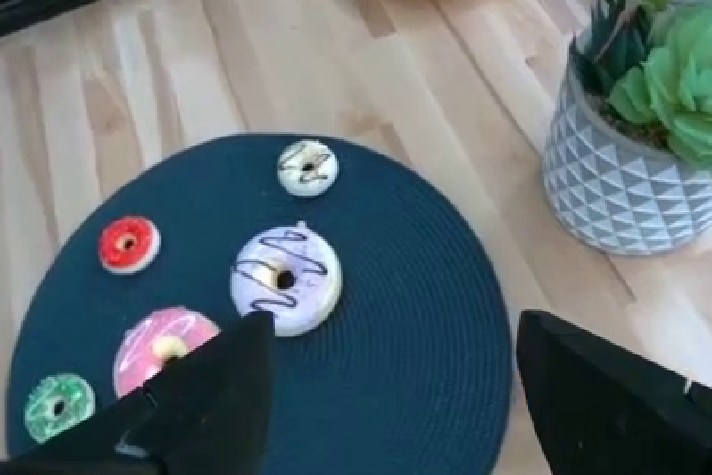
width (the white donut located at (x=307, y=163)) (cm) = 4.9
camera-to-cream donut located at (x=288, y=266) distance (cm) = 43.5
real distance the cream donut located at (x=288, y=266) to the white donut located at (x=307, y=163) (cm) = 9.4
